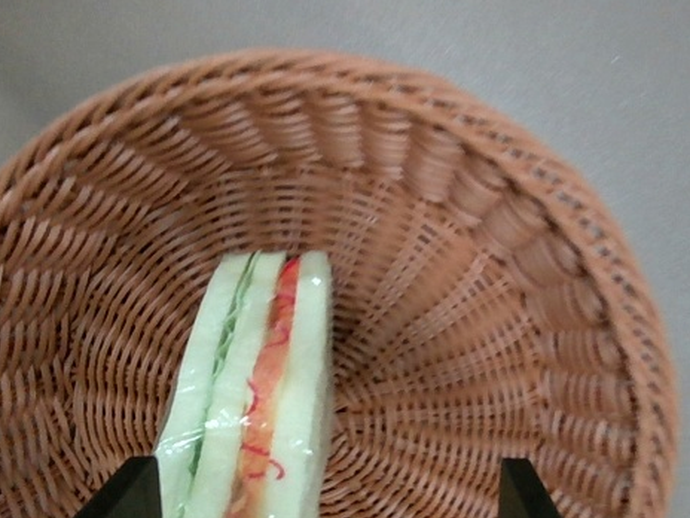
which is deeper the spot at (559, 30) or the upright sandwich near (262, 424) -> spot at (559, 30)
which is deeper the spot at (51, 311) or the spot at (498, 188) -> spot at (51, 311)
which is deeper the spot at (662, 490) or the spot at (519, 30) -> spot at (519, 30)
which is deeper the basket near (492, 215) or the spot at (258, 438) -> basket near (492, 215)
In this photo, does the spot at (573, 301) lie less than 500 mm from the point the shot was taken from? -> Yep
